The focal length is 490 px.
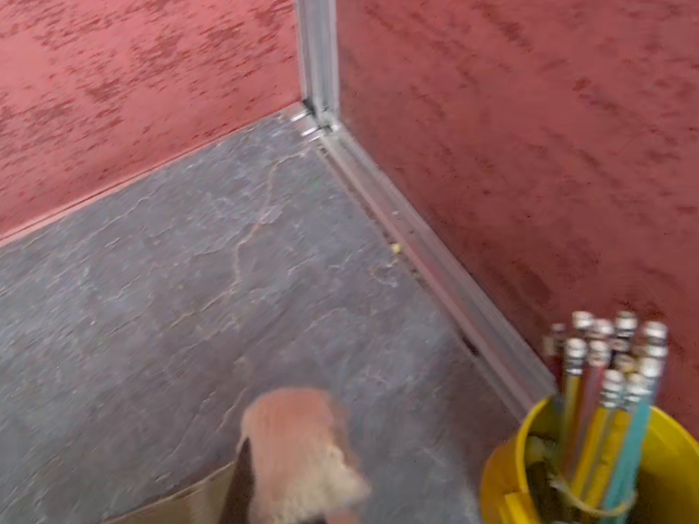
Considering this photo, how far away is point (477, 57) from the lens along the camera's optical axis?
359 mm

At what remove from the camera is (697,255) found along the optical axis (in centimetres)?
29.0

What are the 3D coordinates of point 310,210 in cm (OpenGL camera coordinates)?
(-4.6, 5.5, -53.5)

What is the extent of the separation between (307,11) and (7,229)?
415 mm

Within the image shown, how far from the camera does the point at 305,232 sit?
1.710 feet

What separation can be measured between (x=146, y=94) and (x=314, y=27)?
20.1 centimetres

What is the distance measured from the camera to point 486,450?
42.1 centimetres

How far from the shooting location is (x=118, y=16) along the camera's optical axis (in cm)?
40.9

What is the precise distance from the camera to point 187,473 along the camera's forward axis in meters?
0.406

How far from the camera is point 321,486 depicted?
0.266 ft

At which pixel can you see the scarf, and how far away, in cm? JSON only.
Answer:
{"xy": [298, 464], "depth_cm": 8.3}

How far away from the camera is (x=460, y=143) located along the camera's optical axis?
434mm

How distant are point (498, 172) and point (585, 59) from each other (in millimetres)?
131

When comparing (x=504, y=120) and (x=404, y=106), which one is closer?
(x=504, y=120)

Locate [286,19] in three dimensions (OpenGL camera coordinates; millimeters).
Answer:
(-71, 257, -521)

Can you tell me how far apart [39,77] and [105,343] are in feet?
0.823

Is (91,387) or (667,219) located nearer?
(667,219)
